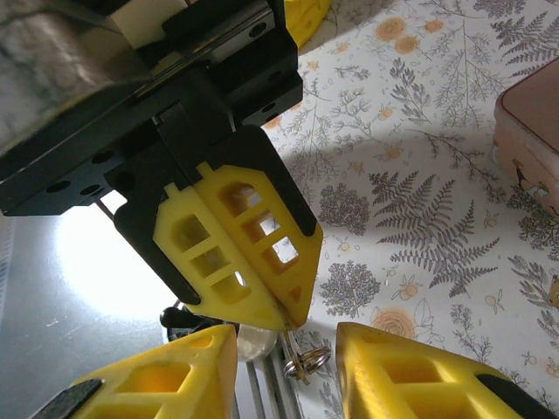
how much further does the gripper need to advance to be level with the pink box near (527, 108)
0.203 m
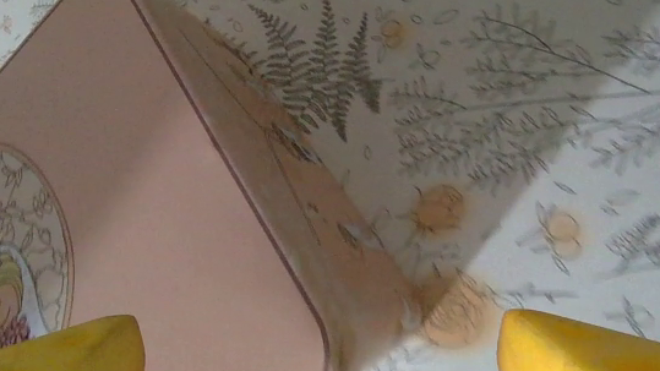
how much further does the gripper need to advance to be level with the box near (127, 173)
0.068 m
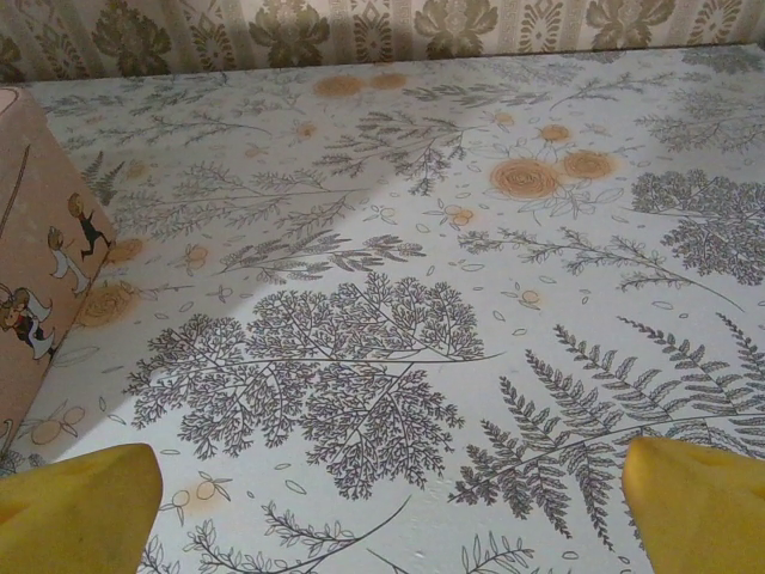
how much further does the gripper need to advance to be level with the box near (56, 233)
0.142 m
